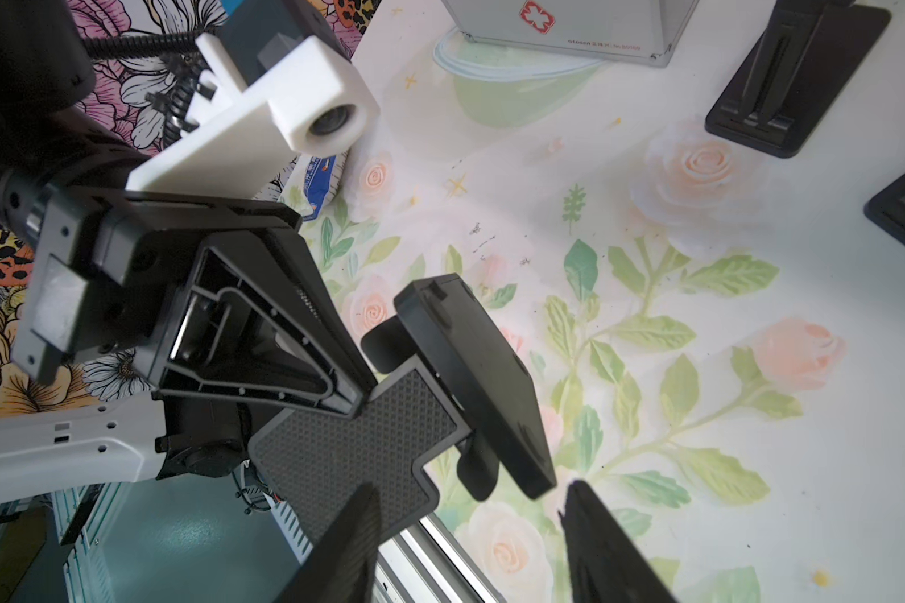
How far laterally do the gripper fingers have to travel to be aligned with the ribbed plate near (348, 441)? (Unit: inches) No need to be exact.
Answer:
left by 2
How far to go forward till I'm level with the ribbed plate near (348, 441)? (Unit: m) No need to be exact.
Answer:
0.05
